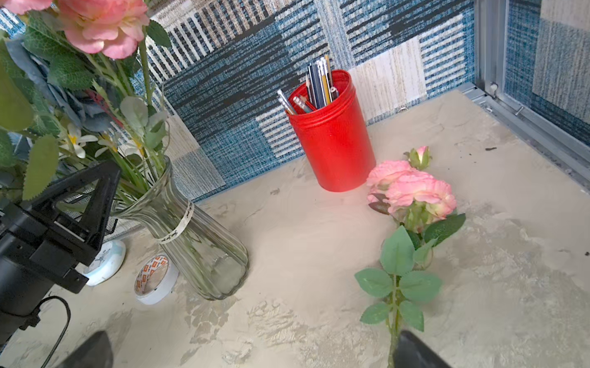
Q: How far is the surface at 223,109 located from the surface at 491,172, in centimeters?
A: ~46.1 cm
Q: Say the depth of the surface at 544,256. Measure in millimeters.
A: Somewhere near 320 mm.
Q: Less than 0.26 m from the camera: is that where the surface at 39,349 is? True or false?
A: false
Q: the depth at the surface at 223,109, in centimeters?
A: Looks like 56.9 cm.
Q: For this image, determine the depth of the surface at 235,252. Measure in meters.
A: Its depth is about 0.425 m.
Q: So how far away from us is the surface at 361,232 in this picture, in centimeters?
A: 42.4 cm, roughly.
